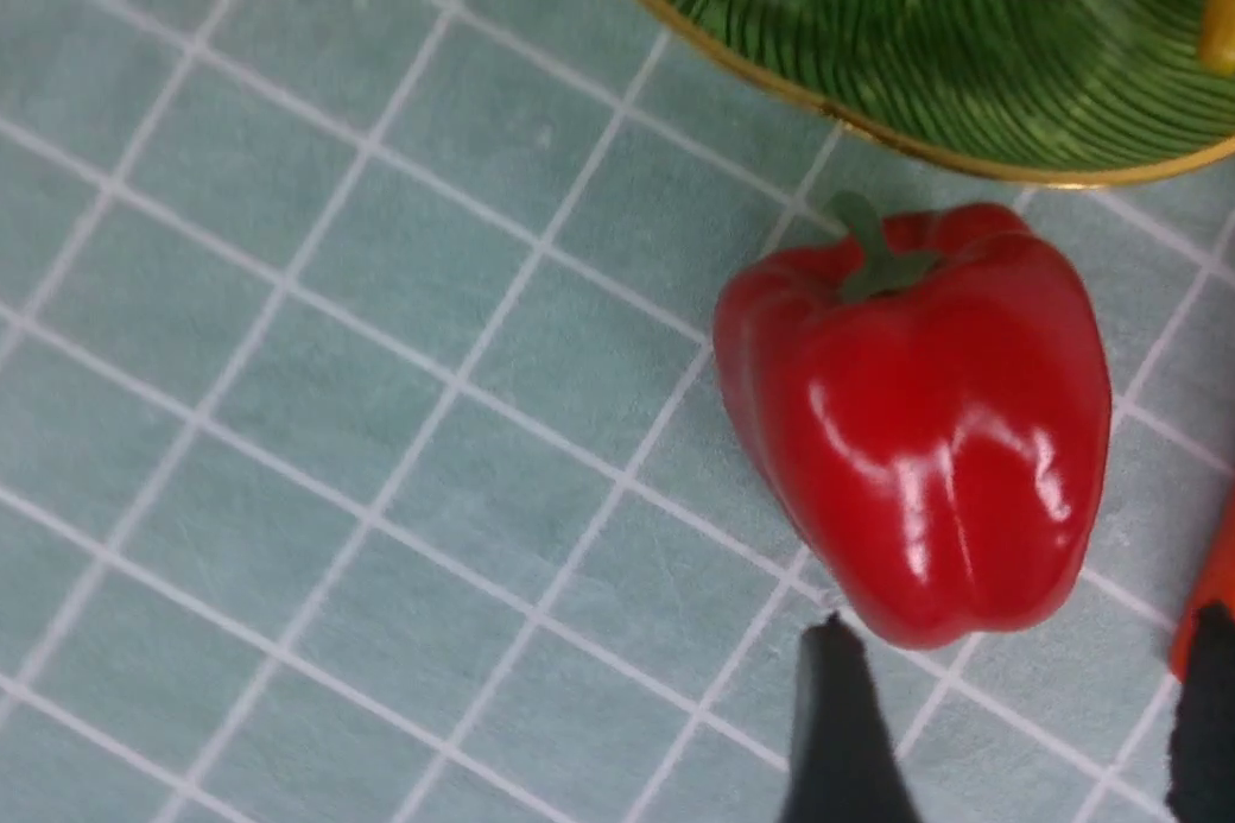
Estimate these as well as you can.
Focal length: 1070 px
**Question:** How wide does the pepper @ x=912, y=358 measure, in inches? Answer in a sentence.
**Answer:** Edge to edge, the pepper @ x=912, y=358 spans 2.7 inches.

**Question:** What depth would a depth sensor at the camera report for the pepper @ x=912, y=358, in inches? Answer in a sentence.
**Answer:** The image puts the pepper @ x=912, y=358 at a depth of 7.8 inches.

